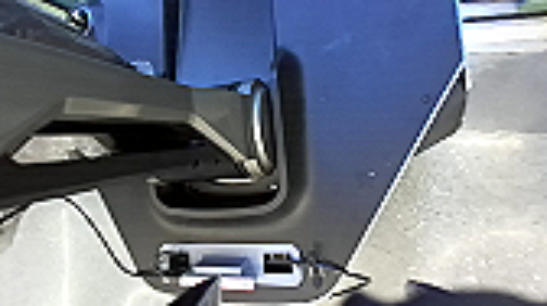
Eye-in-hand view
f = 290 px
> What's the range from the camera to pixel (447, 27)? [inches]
13.6 in
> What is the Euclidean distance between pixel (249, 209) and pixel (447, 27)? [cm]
32.8 cm
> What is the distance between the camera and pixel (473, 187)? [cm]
58.8 cm
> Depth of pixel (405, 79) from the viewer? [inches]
14.0 in
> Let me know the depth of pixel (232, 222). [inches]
16.1 in
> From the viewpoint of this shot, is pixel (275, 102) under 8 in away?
no
